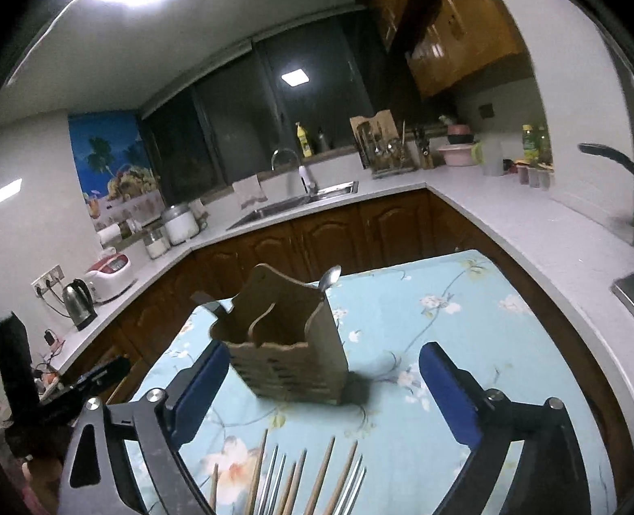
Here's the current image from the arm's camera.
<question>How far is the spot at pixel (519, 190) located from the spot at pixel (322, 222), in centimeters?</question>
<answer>Around 93.4 centimeters, point to point.</answer>
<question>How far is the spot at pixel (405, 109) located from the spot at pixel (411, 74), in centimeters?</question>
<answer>Around 30.3 centimeters, point to point.</answer>
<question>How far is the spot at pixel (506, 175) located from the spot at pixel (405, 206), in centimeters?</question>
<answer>Around 54.4 centimeters, point to point.</answer>
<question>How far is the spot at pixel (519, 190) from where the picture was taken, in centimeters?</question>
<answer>I'd estimate 64.1 centimeters.</answer>
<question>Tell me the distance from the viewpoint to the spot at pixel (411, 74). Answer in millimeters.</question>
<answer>Somewhere near 1375 millimeters.</answer>
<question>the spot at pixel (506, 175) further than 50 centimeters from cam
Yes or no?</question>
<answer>Yes.</answer>
